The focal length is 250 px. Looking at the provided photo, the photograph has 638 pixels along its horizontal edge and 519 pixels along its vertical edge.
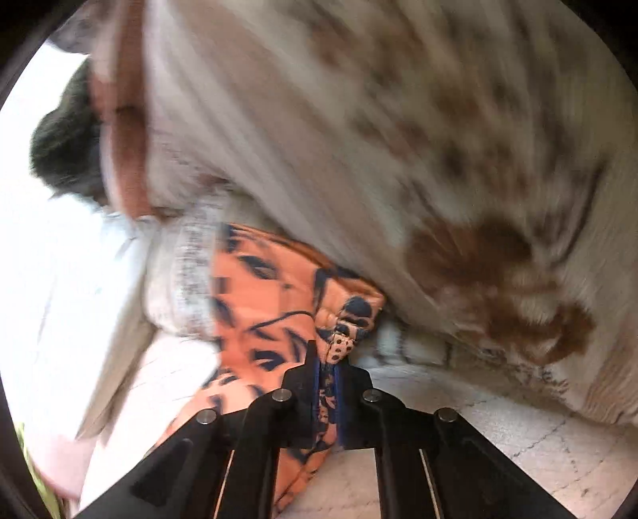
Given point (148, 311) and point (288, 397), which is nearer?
point (288, 397)

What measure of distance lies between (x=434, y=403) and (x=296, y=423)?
6.7 centimetres

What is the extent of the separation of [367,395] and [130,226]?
1.242 feet

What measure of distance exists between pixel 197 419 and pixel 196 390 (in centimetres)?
14.3

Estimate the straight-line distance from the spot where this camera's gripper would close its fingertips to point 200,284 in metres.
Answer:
0.133

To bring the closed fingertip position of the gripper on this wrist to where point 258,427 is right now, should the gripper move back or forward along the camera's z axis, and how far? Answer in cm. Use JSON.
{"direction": "back", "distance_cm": 7.2}

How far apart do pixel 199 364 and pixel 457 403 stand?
0.202 metres

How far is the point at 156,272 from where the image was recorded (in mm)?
251

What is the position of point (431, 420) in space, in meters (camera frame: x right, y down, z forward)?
(0.033, 0.043, 0.061)

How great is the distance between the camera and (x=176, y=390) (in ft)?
0.612

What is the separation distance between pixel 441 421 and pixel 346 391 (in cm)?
3.5

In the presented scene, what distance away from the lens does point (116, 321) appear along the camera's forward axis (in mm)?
238

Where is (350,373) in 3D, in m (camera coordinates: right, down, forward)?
(0.010, 0.036, 0.090)

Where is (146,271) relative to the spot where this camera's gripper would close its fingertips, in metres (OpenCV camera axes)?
(-0.244, -0.048, 0.144)

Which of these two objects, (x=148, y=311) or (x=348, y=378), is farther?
(x=148, y=311)

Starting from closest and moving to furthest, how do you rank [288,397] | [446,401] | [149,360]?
1. [288,397]
2. [446,401]
3. [149,360]

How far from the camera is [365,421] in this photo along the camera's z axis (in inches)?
2.71

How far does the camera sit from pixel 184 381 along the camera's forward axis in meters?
0.189

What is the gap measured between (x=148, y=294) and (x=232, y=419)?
0.292 metres

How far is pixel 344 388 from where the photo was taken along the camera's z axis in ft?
0.271

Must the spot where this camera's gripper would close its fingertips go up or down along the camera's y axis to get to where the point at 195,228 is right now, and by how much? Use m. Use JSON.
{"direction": "up", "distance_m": 0.086}

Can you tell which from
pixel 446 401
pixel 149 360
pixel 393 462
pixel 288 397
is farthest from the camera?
pixel 149 360

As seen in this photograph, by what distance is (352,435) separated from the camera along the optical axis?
0.211 feet

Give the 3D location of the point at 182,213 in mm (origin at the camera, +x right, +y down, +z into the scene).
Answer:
(-165, -78, 246)

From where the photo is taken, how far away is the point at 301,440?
64 mm

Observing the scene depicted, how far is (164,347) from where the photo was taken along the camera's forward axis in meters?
0.241

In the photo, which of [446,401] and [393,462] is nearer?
[393,462]
